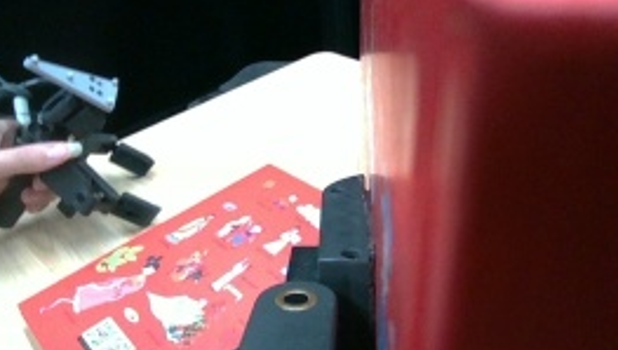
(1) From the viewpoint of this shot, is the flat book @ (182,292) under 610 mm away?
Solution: yes
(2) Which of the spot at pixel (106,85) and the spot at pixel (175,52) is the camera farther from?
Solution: It's the spot at pixel (175,52).
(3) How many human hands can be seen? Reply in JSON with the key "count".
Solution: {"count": 1}
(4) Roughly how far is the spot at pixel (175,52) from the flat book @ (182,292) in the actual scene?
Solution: They're about 1416 mm apart.
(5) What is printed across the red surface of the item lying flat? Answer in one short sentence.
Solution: It has small colourful illustrations, several of them figures in dresses.
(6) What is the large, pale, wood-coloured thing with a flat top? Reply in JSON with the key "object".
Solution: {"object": "table"}
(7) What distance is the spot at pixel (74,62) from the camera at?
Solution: The camera is 1467 mm from the spot at pixel (74,62).
